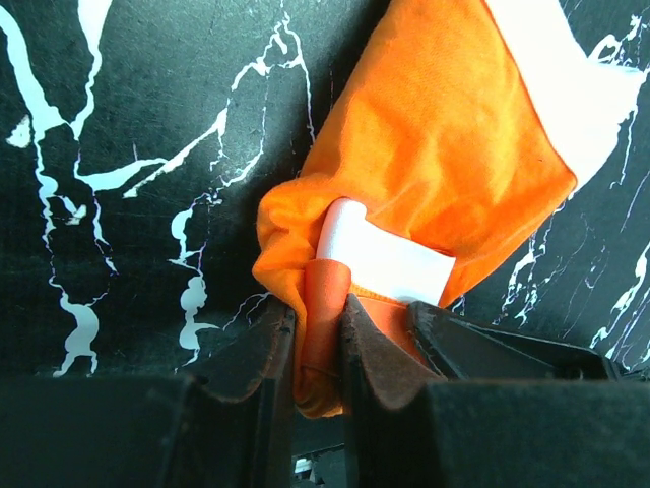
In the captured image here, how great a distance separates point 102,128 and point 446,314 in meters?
0.13

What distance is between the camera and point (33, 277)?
0.12 meters

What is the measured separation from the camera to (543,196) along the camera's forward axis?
14.9cm

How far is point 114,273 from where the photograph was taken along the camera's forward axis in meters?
0.13

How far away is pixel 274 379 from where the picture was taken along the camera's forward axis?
76 millimetres

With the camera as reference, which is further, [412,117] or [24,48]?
[412,117]

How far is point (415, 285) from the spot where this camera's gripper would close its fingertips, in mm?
37

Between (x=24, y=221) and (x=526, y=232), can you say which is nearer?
(x=24, y=221)

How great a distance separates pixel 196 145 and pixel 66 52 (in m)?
0.04

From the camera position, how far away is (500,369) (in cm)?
15.4

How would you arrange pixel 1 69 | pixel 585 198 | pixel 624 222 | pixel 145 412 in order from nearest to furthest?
pixel 145 412 → pixel 1 69 → pixel 585 198 → pixel 624 222

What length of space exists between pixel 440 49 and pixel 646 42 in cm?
14.4

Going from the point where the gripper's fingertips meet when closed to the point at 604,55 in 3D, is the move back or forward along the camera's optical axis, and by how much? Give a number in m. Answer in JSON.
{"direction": "forward", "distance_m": 0.040}

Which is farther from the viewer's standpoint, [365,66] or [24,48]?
[365,66]

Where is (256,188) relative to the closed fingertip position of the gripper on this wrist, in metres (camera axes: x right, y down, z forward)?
(-0.019, -0.037, -0.011)

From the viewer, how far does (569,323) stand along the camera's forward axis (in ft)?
0.95

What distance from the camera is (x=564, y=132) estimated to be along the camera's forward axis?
144 mm

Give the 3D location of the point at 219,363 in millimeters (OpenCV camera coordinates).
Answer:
(-20, 23, 85)

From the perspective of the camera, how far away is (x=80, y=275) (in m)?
0.12

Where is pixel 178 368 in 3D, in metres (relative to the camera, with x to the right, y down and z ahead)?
(-0.052, 0.044, 0.154)

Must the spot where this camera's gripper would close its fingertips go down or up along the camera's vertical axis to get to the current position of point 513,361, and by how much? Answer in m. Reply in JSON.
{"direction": "down", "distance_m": 0.024}

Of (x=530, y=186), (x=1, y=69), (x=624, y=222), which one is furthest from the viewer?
(x=624, y=222)

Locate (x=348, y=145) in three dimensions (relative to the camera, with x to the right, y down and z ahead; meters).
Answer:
(0.007, -0.028, 0.125)

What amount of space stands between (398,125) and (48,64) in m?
0.09

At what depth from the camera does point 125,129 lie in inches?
4.47

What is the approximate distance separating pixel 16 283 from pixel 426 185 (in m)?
0.12

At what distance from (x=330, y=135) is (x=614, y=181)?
19.3cm
